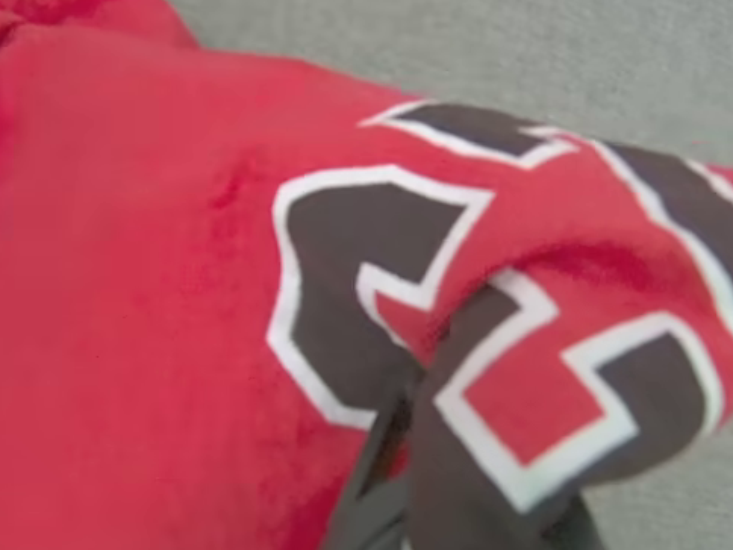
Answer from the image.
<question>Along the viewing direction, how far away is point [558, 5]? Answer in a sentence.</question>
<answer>Along the camera's viewing axis, point [558, 5] is 24.2 cm out.</answer>
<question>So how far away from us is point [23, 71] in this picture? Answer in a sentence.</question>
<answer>The image puts point [23, 71] at a depth of 17.7 cm.</answer>
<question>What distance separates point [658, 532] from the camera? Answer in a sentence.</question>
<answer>Point [658, 532] lies at roughly 22.0 cm from the camera.</answer>
